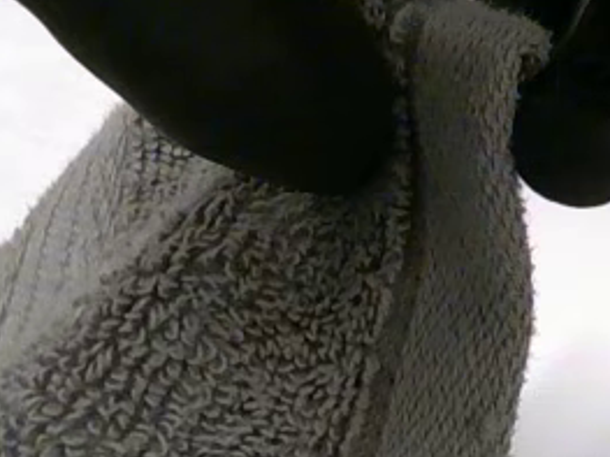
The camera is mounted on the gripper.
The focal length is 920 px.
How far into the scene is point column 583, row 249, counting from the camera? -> 40.9 centimeters
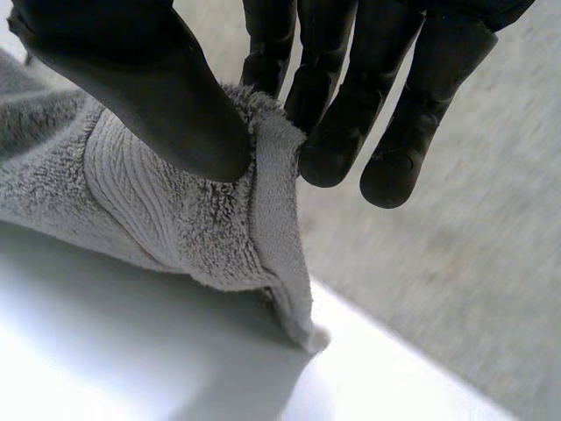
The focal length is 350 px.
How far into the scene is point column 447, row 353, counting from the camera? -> 49.0 centimeters
